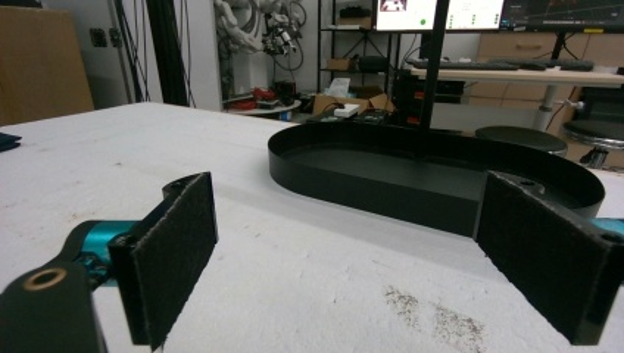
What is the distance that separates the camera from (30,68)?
4.978ft

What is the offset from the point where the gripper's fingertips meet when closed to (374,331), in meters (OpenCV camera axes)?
(0.022, 0.070, 0.044)

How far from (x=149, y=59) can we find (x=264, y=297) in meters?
1.765

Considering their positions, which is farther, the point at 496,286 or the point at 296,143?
the point at 296,143

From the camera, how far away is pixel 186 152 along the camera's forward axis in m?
0.394

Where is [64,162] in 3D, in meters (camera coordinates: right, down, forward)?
(-0.281, -0.015, 0.361)

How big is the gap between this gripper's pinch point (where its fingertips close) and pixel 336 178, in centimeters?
15.2

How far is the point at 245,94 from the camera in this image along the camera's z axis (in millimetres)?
3010

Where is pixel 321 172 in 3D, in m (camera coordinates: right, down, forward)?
(0.008, -0.003, 0.269)

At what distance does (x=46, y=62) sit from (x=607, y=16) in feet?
8.439

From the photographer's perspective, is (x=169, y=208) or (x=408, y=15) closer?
(x=169, y=208)

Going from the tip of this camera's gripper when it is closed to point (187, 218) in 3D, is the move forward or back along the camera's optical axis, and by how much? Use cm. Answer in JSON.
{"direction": "back", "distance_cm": 3.4}

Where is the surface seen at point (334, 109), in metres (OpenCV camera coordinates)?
(0.132, -0.378, 1.822)

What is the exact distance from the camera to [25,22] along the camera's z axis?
1.476m

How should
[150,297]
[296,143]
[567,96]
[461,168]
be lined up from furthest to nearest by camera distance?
[567,96]
[296,143]
[461,168]
[150,297]

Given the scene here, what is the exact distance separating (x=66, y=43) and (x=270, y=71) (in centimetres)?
207.4

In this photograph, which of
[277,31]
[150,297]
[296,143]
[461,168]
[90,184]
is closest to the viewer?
[150,297]

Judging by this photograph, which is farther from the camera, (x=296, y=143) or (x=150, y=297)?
(x=296, y=143)

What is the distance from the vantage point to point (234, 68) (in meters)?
3.036

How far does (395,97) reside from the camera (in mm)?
2717

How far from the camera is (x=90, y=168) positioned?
1.126 feet

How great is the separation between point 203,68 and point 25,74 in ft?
3.646

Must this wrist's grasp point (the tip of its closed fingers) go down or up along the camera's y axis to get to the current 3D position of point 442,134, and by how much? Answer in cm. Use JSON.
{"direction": "up", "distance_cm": 5.4}

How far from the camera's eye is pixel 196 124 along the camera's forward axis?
517 millimetres

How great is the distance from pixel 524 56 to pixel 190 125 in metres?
2.340

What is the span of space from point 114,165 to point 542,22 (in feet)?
6.038

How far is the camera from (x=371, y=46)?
3197 millimetres
